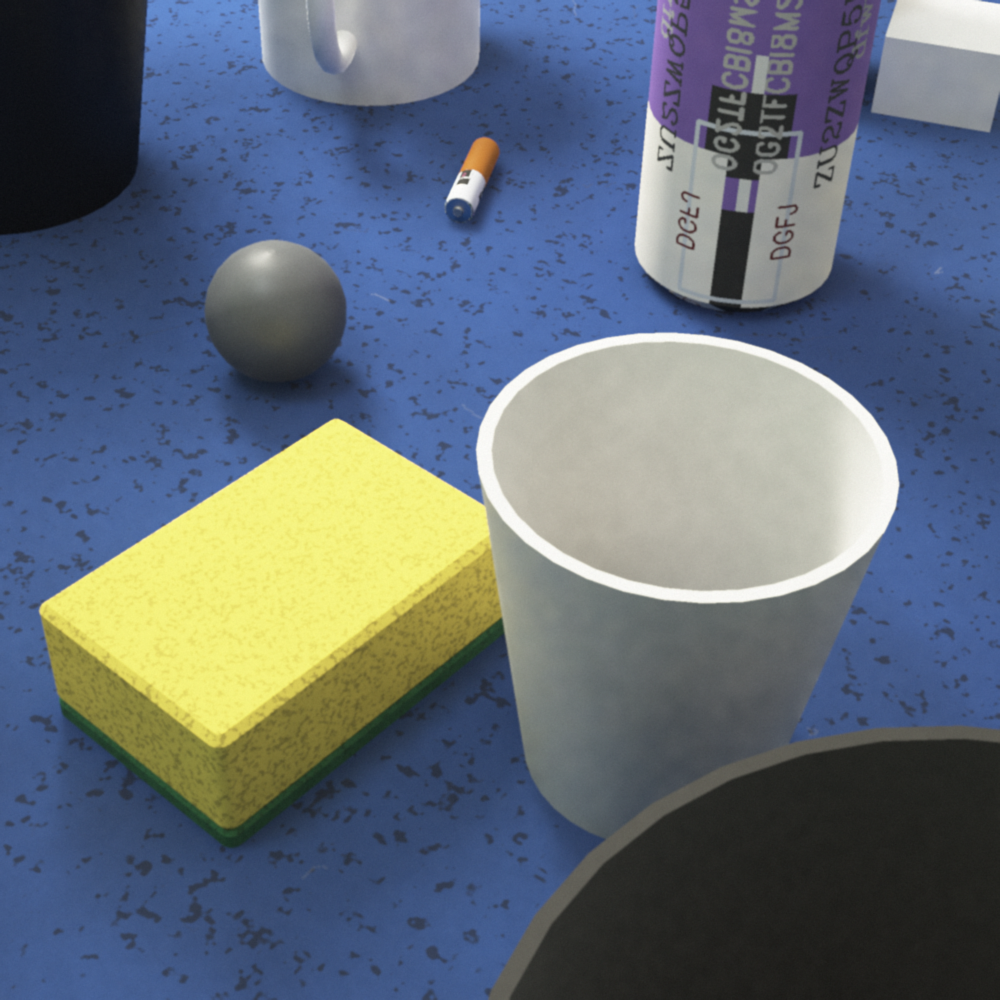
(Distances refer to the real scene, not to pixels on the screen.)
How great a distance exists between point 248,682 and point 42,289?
23.1 cm

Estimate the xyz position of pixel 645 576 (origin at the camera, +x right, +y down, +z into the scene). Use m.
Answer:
(0.036, 0.019, 0.414)

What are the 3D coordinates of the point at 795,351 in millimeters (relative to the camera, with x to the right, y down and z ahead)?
(95, -48, 535)

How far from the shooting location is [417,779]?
399mm

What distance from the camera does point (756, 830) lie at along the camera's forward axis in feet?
0.960

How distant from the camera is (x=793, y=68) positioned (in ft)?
1.600

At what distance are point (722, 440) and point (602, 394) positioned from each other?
0.031 meters

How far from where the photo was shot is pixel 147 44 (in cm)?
68.6

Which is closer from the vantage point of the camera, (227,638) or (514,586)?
(514,586)

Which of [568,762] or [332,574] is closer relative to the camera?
[568,762]

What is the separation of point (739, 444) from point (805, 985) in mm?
123

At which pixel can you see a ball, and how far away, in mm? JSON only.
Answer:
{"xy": [275, 311], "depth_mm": 486}

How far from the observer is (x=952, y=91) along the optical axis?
0.643 m

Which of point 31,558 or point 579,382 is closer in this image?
point 579,382

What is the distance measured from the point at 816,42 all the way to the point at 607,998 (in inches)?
11.79

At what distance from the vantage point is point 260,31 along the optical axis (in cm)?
69.8

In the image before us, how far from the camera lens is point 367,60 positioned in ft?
2.096

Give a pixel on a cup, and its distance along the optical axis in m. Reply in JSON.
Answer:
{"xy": [679, 512], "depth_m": 0.403}

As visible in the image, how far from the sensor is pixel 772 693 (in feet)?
1.136
